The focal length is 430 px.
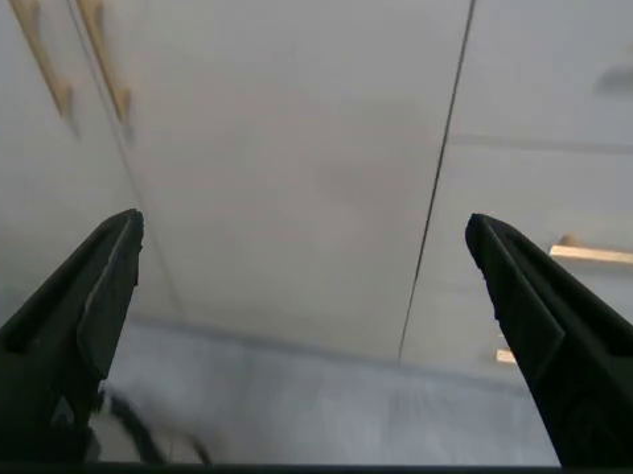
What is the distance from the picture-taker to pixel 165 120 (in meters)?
0.439

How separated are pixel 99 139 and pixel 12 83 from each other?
0.107 meters

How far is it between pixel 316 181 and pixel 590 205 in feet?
0.832

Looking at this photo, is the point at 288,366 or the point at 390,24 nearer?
the point at 390,24

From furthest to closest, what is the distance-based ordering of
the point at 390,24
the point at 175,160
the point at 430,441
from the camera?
the point at 430,441 > the point at 175,160 > the point at 390,24

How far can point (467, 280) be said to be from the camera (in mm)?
506

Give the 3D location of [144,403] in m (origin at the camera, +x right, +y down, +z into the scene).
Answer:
(-0.301, 0.292, 0.732)

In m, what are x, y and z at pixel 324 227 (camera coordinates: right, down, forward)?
(0.008, -0.011, 0.493)

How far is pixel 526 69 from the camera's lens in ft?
1.141

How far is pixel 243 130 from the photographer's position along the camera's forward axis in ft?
1.406

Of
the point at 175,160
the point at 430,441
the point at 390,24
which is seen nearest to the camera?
the point at 390,24

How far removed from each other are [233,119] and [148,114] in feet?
0.312

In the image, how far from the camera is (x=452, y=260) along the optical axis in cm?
48.9

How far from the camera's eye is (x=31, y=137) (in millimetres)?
489

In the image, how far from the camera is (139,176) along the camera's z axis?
497 mm

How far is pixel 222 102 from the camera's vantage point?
16.24 inches

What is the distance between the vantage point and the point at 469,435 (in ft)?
2.157

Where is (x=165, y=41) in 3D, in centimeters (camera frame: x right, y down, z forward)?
(-13.7, -17.9, 38.1)

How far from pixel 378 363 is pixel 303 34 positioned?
538 mm

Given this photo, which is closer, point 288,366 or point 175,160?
point 175,160

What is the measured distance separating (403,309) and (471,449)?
0.849ft

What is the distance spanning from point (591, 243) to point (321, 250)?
0.271 meters

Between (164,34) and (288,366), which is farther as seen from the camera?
(288,366)
